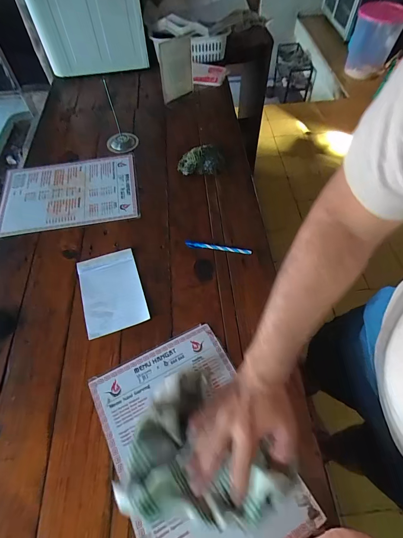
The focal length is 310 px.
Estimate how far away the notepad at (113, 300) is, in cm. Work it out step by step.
Opposite edges: (99, 256), (120, 331)
True size ≈ 14.0 cm
Size in pixels = sqrt((120 - 99)^2 + (331 - 256)^2) = 78 px
Depth = focal length * true size / size in pixels = 310 * 14.0 / 78 = 55.6 cm
